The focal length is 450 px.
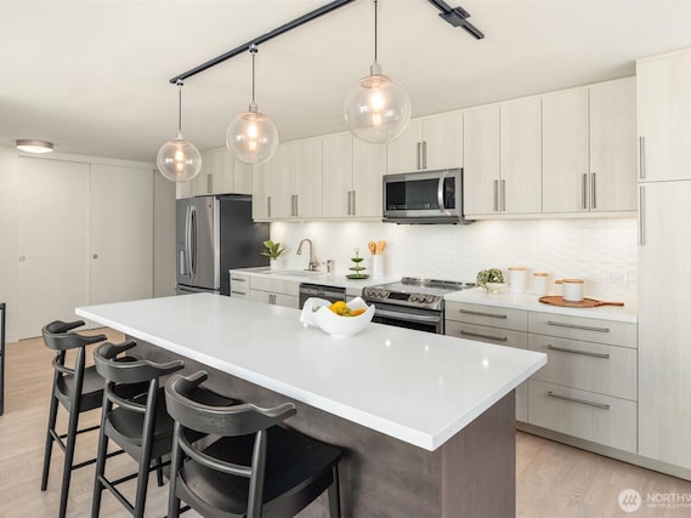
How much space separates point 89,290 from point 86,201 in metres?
1.22

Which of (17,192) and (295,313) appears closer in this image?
(295,313)

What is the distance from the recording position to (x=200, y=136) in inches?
190

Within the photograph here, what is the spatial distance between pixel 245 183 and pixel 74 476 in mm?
3567

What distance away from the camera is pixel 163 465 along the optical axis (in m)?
2.30

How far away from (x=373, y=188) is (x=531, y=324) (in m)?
1.88

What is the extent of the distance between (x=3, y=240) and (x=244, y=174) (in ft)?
10.0

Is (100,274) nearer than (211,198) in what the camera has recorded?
No

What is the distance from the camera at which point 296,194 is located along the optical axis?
4.90m

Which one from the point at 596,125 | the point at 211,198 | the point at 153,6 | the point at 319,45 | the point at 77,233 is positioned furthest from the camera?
the point at 77,233

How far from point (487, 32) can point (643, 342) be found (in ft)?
6.41

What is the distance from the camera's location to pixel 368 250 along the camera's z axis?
4694 mm

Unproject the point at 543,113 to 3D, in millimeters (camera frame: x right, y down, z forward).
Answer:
(1406, -1035, 3224)

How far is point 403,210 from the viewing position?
12.8 feet

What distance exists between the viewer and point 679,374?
8.31ft

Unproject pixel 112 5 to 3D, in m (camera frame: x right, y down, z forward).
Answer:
(-1.06, -1.15, 2.04)

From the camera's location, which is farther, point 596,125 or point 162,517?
point 596,125

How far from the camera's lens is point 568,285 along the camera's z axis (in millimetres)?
3126

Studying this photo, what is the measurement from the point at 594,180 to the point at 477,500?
2293 millimetres

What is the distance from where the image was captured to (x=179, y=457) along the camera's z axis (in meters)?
1.52

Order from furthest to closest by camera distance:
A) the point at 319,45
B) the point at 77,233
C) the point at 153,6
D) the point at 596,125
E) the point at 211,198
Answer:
1. the point at 77,233
2. the point at 211,198
3. the point at 596,125
4. the point at 319,45
5. the point at 153,6

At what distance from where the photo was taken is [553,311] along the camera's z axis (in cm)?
292

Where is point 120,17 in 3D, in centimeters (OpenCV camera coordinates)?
(-107, -116, 215)
